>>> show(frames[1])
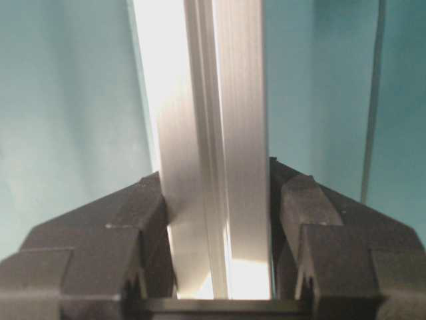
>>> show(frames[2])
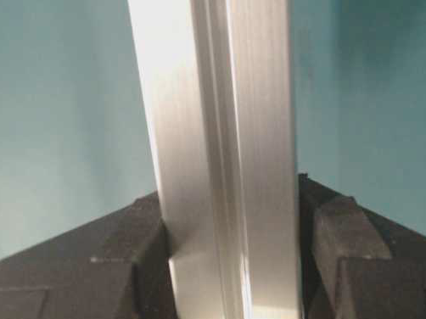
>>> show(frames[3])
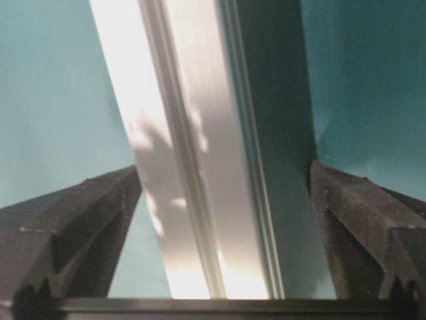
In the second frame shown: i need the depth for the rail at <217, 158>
It's roughly 119 millimetres from the lens.
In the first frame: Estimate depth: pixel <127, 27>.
Close to 342 millimetres.
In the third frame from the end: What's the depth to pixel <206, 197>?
It's 123 millimetres away.
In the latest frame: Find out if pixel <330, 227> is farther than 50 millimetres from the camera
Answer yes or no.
yes
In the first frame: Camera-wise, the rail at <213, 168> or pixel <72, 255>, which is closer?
pixel <72, 255>
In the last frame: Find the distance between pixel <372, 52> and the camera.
149 millimetres or so.
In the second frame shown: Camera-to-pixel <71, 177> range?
Roughly 342 millimetres.
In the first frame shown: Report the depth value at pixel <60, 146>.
394 millimetres.
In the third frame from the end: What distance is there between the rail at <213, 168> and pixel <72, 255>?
50 millimetres or so.
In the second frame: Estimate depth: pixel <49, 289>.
It's roughly 85 millimetres from the lens.
